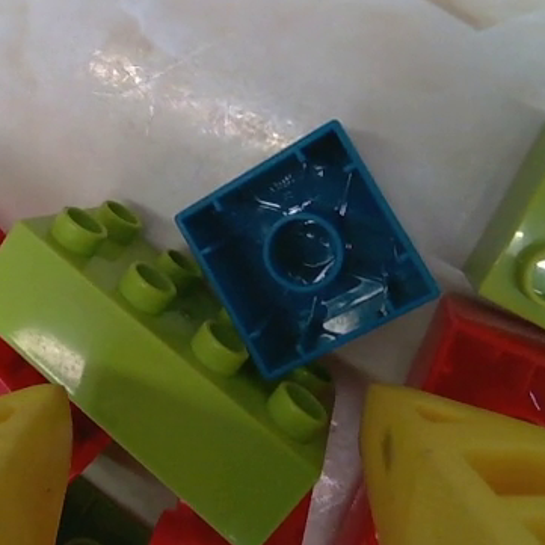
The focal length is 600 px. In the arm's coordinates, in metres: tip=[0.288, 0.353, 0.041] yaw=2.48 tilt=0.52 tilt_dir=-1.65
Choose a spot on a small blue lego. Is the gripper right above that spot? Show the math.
Small blue lego: pixel (307, 255)
Going straight down, the gripper lands at: (218, 414)
Gap right in the image ≈ 0.012 m
Gap up in the image ≈ 0.023 m
Image right, in the arm's axes = (cos(yaw), sin(yaw)) = (cos(2.48), sin(2.48)) = (-0.789, 0.614)
Image up, in the arm's axes = (-sin(yaw), cos(yaw)) = (-0.614, -0.789)
Move = gap right × image right + gap up × image up = 0.012 × (-0.789, 0.614) + 0.023 × (-0.614, -0.789) = (-0.024, -0.011) m
Target = tip + move = (0.288, 0.353) + (-0.024, -0.011) = (0.264, 0.342) m
Length of the move = √((-0.024)² + (-0.011)²) = 0.026 m
Lined up (within 0.02 m)? 0.026 ≥ 0.02, so no
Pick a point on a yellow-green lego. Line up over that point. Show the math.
Yellow-green lego: pixel (115, 316)
Going straight down, the gripper lands at: (218, 414)
Gap right in the image ≈ -0.017 m
Gap up in the image ≈ 0.015 m
Image right, in the arm's axes = (cos(yaw), sin(yaw)) = (cos(2.48), sin(2.48)) = (-0.789, 0.614)
Image up, in the arm's axes = (-sin(yaw), cos(yaw)) = (-0.614, -0.789)
Move = gap right × image right + gap up × image up = -0.017 × (-0.789, 0.614) + 0.015 × (-0.614, -0.789) = (0.004, -0.022) m
Target = tip + move = (0.288, 0.353) + (0.004, -0.022) = (0.292, 0.331) m
Length of the move = √(0.004² + (-0.022)²) = 0.022 m
Lined up before the move (within 0.02 m)? 0.022 ≥ 0.02, so no
